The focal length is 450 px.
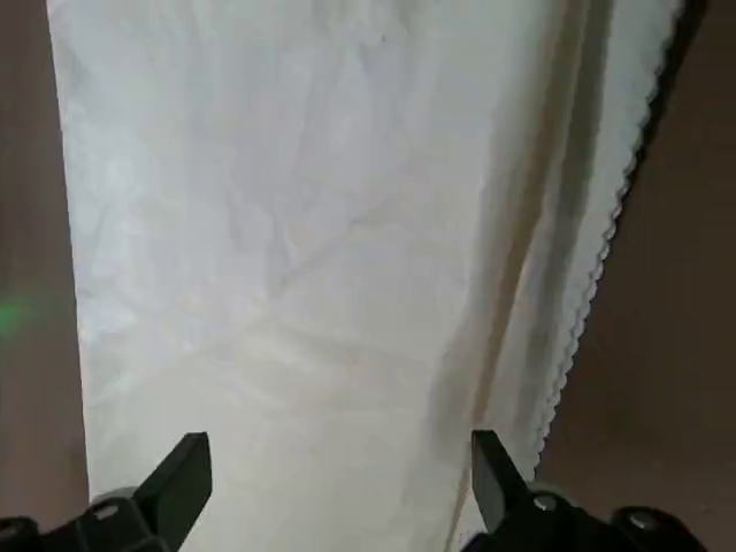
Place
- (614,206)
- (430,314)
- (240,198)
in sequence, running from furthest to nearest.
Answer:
1. (240,198)
2. (430,314)
3. (614,206)

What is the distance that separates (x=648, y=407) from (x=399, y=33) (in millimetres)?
164

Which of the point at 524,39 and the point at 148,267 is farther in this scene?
the point at 148,267

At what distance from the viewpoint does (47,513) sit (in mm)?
564

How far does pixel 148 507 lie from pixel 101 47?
30.5 centimetres

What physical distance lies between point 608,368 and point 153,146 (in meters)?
0.279

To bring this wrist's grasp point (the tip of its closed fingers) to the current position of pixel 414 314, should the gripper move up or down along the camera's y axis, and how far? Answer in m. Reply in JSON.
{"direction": "up", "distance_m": 0.039}

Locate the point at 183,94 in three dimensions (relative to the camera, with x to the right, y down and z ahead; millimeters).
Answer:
(-107, -106, 255)

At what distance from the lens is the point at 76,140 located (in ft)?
1.096

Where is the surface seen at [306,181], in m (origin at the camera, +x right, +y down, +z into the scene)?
(-0.030, -0.047, 0.215)

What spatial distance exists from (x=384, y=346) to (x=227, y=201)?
0.124 metres

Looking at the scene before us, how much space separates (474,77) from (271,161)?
11.0cm

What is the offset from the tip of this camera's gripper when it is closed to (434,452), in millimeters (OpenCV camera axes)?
(38, 26, 48)

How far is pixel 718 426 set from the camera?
0.139 metres

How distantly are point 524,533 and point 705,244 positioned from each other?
10.3 cm

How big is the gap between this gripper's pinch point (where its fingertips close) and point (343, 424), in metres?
0.081

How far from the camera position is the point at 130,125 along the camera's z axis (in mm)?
291

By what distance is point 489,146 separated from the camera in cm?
16.2

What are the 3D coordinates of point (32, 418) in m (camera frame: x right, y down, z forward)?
(-0.399, 0.166, 0.523)

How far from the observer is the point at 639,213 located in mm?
142

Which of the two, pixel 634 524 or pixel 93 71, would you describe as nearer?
pixel 634 524

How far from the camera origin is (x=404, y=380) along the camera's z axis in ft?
0.673

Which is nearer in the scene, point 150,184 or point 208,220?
point 208,220

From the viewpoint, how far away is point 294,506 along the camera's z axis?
0.890 ft

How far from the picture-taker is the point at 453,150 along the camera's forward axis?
17.0 centimetres

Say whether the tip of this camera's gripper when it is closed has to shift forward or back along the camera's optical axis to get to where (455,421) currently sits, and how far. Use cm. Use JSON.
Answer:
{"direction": "forward", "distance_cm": 3.8}

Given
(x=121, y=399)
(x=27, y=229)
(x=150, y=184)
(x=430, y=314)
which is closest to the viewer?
(x=430, y=314)
